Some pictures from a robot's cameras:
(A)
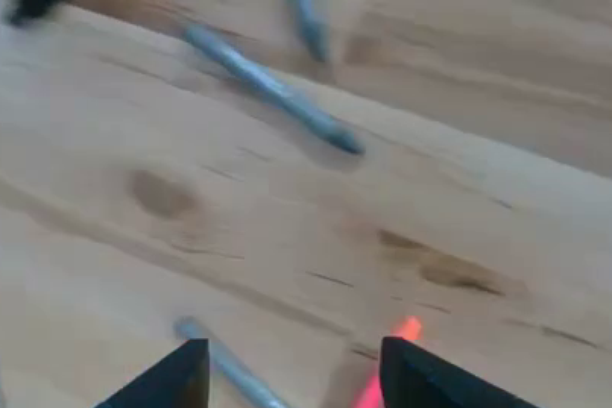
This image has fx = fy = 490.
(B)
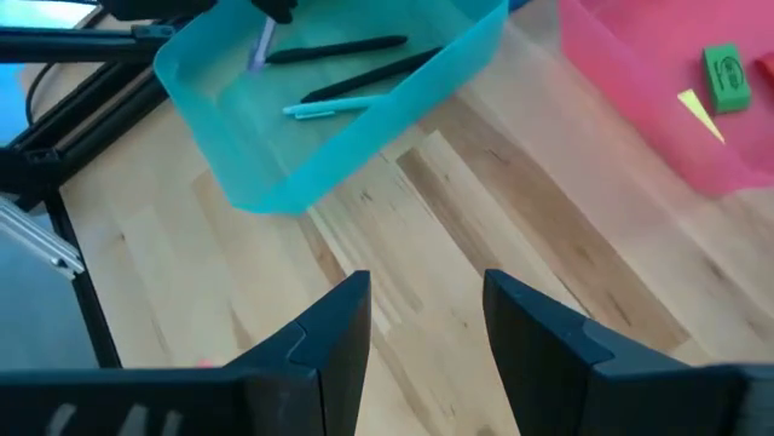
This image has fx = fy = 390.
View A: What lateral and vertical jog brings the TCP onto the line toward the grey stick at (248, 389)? Needs 1.4 centimetres left and 7.1 centimetres down to point at the grey stick at (248, 389).
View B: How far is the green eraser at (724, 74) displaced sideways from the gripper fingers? For the green eraser at (724, 74): 22.3 centimetres right.
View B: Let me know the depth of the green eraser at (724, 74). Estimated at 27.6 centimetres.
